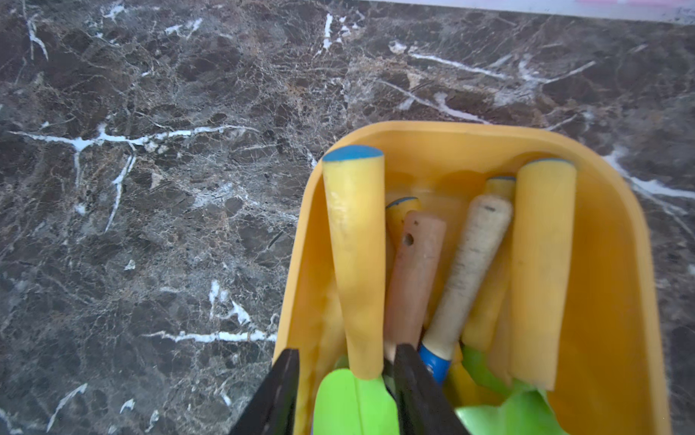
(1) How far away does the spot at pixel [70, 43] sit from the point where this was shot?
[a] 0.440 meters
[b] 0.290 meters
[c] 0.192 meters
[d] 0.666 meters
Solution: b
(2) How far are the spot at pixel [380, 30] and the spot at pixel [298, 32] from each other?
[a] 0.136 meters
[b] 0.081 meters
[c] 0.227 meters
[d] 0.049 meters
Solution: b
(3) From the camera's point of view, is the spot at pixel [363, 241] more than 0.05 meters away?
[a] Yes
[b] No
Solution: a
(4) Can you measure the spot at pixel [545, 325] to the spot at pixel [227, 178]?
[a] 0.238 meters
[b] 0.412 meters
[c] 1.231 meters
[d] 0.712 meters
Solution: a
